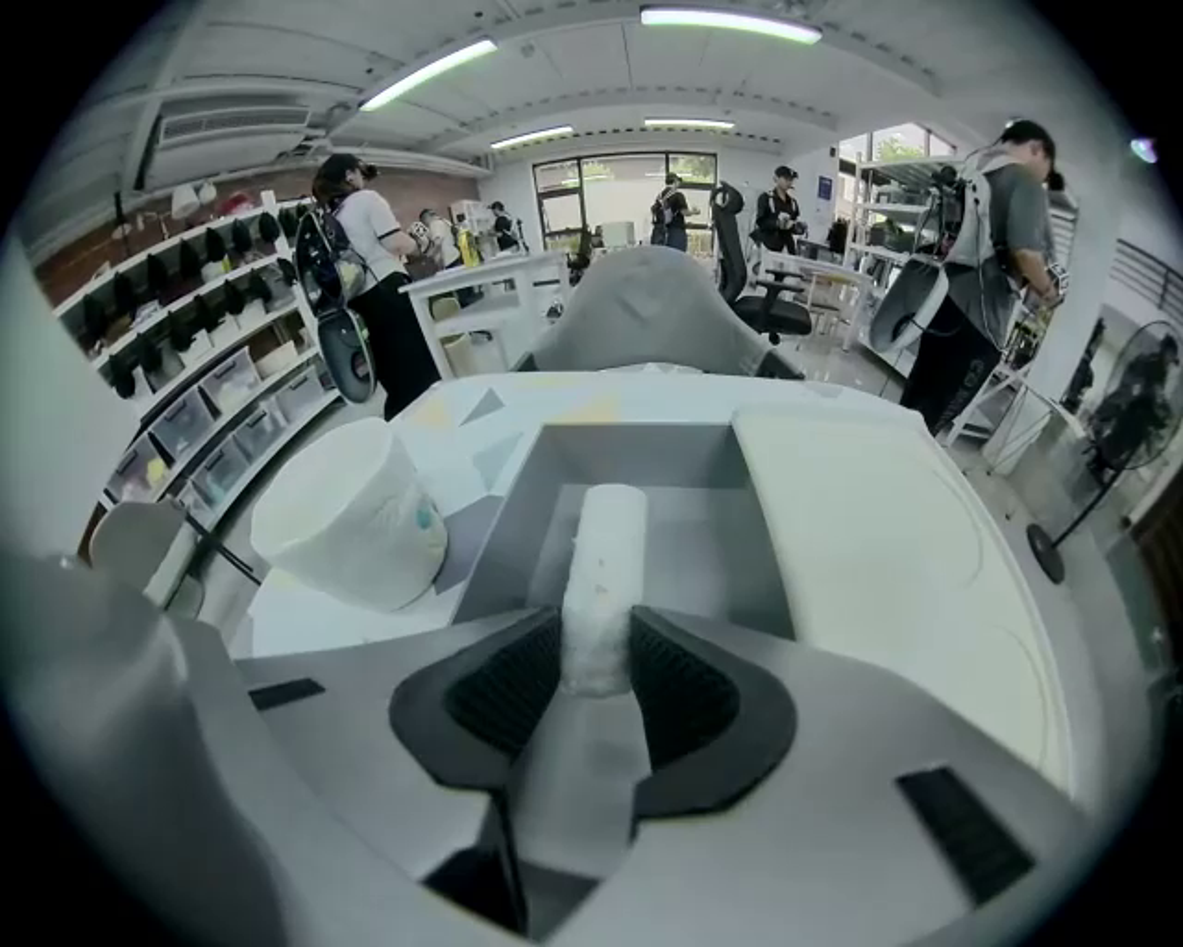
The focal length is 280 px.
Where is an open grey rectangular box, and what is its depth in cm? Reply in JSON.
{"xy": [514, 502], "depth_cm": 15.4}
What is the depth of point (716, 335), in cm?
55.8
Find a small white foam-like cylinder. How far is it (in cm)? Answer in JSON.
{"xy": [607, 555], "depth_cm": 11.3}
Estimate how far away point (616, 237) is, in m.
2.371
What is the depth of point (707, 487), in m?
0.192
